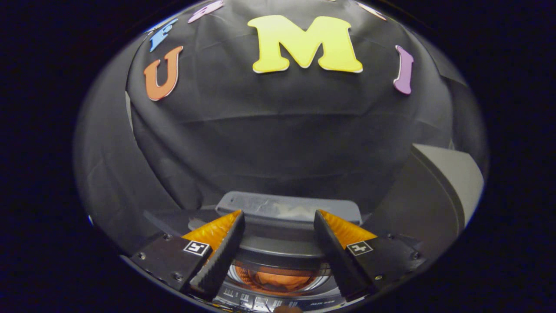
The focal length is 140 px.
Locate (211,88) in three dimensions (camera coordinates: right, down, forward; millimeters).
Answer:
(-260, -295, 408)

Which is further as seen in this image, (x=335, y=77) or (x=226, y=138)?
(x=226, y=138)

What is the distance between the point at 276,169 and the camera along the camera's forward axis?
60.7 centimetres

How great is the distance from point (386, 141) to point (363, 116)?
179 millimetres

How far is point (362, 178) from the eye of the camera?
0.594 metres

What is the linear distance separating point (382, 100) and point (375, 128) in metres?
0.134

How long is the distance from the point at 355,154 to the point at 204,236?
580 millimetres

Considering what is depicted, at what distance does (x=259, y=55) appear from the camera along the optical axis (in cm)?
32.3

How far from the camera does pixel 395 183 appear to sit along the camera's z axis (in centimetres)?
58.7

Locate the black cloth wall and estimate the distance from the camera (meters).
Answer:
[282, 130], 0.492 meters

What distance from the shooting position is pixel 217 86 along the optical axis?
40.4 centimetres

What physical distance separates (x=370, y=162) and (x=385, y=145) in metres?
0.116

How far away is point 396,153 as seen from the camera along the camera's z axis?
485mm

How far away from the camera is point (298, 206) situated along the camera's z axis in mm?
288

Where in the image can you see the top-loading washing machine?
(282,252)

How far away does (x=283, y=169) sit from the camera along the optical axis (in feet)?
1.979

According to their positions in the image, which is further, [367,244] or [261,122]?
[261,122]

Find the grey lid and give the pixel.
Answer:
(289, 206)

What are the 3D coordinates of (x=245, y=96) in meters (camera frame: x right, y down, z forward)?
(-0.124, -0.241, 0.423)

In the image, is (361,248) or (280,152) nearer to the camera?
(361,248)
